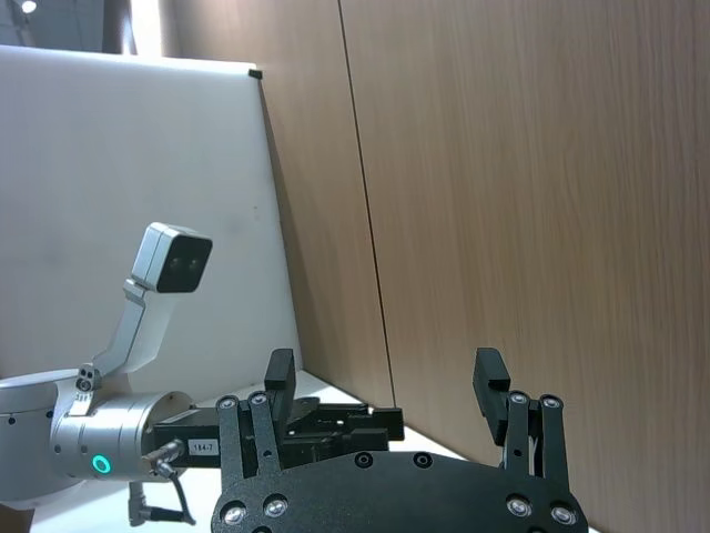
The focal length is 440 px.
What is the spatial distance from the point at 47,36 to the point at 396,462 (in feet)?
13.783

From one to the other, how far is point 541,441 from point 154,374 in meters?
0.843

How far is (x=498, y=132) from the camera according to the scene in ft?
1.445

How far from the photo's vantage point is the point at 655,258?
1.108ft

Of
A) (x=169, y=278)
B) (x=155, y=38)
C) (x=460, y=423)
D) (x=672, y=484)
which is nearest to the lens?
(x=169, y=278)

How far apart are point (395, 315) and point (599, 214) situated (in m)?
0.348

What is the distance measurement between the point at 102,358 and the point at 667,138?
0.427 metres

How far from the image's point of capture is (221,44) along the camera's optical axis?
106.7 centimetres

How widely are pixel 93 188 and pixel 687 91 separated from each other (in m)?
0.833

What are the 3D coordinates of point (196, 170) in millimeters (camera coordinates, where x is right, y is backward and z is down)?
(-316, -857, -190)

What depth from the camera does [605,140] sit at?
1.158ft

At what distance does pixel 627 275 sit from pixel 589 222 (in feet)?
0.178

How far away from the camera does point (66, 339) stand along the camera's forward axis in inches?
29.53

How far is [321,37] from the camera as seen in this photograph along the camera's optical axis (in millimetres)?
687

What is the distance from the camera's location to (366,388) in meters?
0.779

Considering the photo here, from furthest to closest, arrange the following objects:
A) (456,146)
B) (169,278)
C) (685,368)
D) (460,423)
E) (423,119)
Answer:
(460,423) → (423,119) → (456,146) → (685,368) → (169,278)

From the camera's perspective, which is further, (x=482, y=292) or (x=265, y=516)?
(x=482, y=292)

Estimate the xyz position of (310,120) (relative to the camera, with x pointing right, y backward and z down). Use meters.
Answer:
(-0.083, -0.765, -0.257)

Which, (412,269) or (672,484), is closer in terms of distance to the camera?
(672,484)

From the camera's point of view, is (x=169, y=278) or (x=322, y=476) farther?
(x=169, y=278)

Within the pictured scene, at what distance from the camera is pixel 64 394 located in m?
0.299

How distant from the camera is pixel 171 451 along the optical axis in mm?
249

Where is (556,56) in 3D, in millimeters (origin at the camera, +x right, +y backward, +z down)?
(173, -374, -182)
